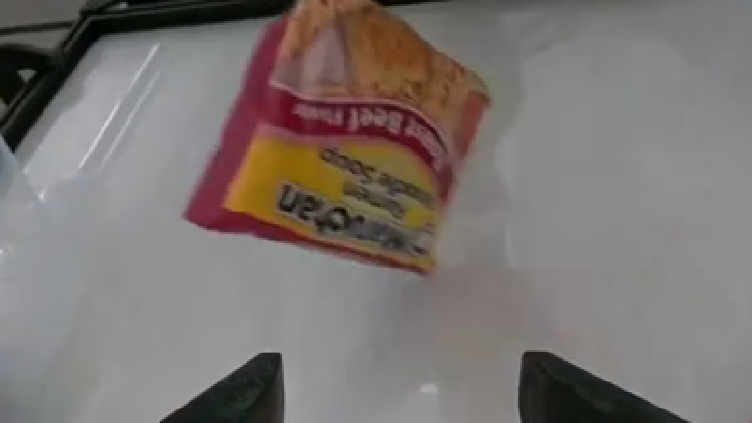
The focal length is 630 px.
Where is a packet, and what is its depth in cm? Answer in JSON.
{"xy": [358, 109], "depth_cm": 26.4}
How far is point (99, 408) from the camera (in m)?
0.34
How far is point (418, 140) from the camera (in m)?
0.28
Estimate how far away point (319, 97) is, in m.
0.25
